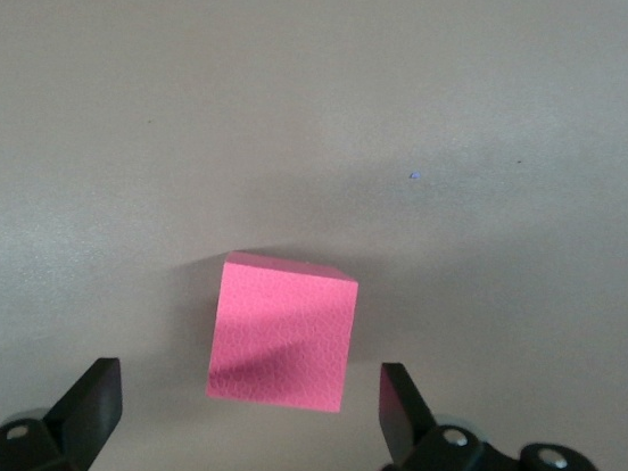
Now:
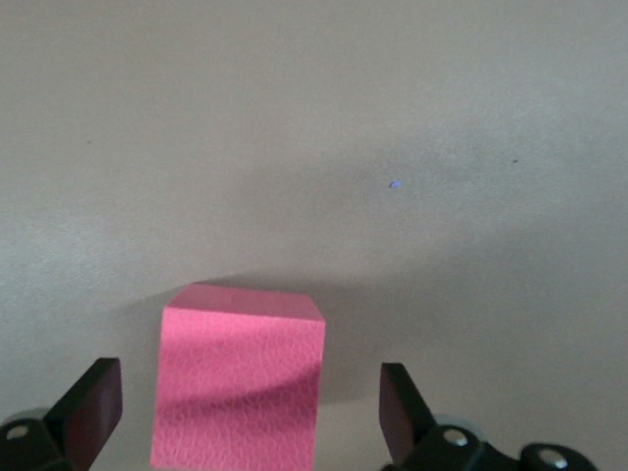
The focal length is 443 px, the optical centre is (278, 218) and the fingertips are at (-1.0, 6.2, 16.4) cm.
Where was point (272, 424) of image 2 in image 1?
[310, 365]
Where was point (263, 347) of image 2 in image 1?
[305, 301]
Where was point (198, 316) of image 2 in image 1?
[254, 271]
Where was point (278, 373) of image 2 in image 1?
[316, 323]
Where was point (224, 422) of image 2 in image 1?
[270, 361]
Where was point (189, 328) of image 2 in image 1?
[245, 281]
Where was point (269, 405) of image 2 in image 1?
[308, 349]
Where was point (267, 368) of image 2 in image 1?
[307, 318]
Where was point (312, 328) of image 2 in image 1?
[346, 287]
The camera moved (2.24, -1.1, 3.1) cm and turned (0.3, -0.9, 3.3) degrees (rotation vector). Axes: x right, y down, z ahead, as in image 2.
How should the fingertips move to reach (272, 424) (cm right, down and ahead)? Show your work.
Same point in image 1: (310, 365)
Lens distortion: small
Without the rotation = (310, 365) rotated by (-0.3, 0.9, -3.3) degrees = (326, 365)
Disparity in y = 365 - 424 = -59 px
Pixels from centre = 365 - 218 = 147 px
Depth = (focal length × move down - pixels from centre × move ahead) / disparity = (443 × (-1.1) - 147 × 3.1) / (-59) = (-487.3 - 455.7) / (-59) = -943 / (-59) = 16.0 cm
Right of the camera = (x - centre x) × depth / focal length = (272 - 278) × 16.0 / 443 = -0.2 cm
Down from the camera = (y - centre y) × depth / focal length = (424 - 218) × 16.0 / 443 = 7.4 cm
Offset = (right, down, depth) - fingertips = (-0.2, 7.4, 16.0) - (-1.0, 6.2, 16.4) = (0.8, 1.2, -0.4) cm
Would closing now pinch that exact spot? maybe
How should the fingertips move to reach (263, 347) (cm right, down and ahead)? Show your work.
Same point in image 1: (305, 301)
Lens distortion: small
Without the rotation = (305, 301) rotated by (-0.3, 0.9, -3.3) degrees = (317, 302)
Disparity in x = 317 - 263 = 54 px
Pixels from centre = 317 - 278 = 39 px
Depth = (focal length × move right - pixels from centre × move ahead) / disparity = (443 × 2.24 - 39 × 3.1) / 54 = (992.32 - 120.9) / 54 = 871.42 / 54 = 16.1 cm
Right of the camera = (x - centre x) × depth / focal length = (263 - 278) × 16.1 / 443 = -0.5 cm
Down from the camera = (y - centre y) × depth / focal length = (347 - 218) × 16.1 / 443 = 4.7 cm
Offset = (right, down, depth) - fingertips = (-0.5, 4.7, 16.1) - (-1.0, 6.2, 16.4) = (0.5, -1.5, -0.3) cm
Would closing now pinch that exact spot? maybe
